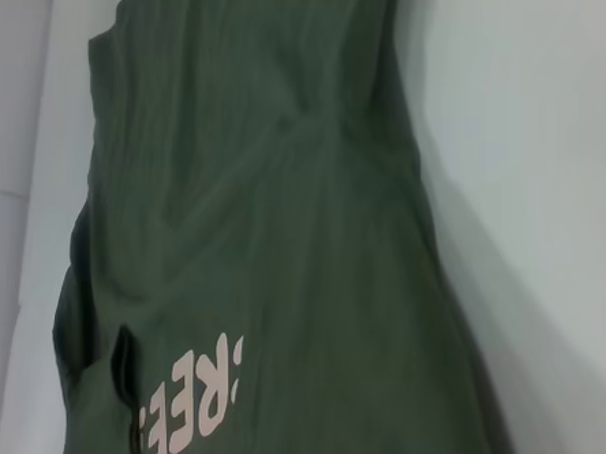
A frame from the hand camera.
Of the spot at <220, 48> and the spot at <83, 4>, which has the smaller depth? The spot at <220, 48>.
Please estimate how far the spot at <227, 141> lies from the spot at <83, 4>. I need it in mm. Approx. 716 millimetres.
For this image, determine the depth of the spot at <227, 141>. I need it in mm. Approx. 497 millimetres.
